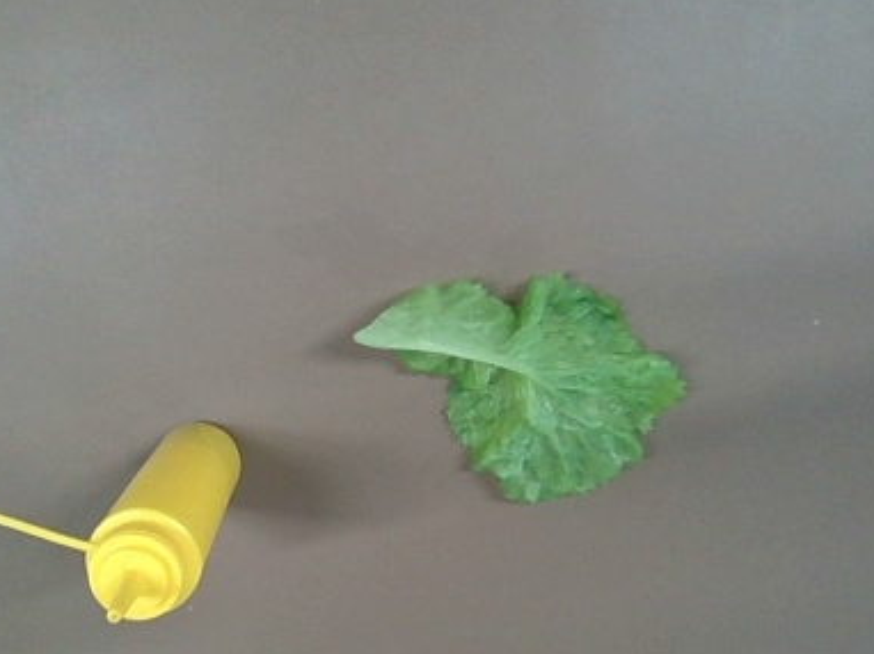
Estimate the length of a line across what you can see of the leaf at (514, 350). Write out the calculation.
Actual span ≈ 13.9 cm
Edge pixels: (449, 281), (622, 467)
Span in pixels = √((622 - 449)² + (467 - 281)²) = 254 px
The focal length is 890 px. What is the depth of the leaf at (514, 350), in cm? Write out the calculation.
Depth = focal length × actual span / span in pixels = 890 × 13.9 / 254 = 48.7 cm
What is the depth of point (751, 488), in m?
0.490
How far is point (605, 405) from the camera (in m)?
0.470
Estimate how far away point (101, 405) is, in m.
0.492
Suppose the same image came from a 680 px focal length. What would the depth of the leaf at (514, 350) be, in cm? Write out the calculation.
Depth = focal length × actual span / span in pixels = 680 × 13.9 / 254 = 37.2 cm
